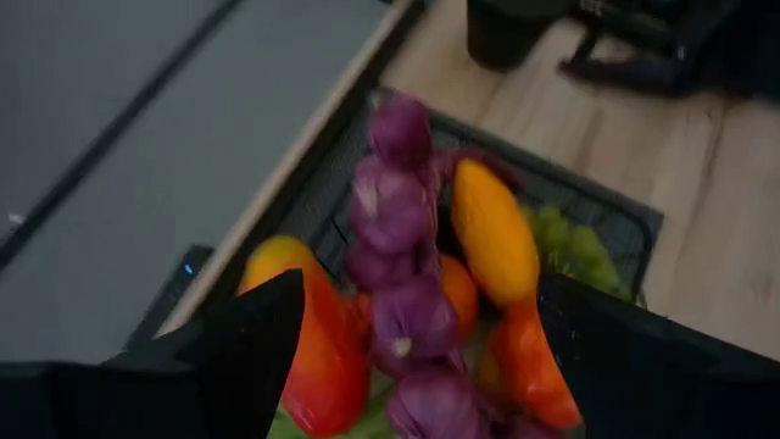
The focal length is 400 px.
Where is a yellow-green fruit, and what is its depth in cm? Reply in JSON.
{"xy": [491, 226], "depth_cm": 26.8}
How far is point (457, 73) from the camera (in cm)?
47.1
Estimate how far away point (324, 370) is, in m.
0.214
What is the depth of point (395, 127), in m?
0.242
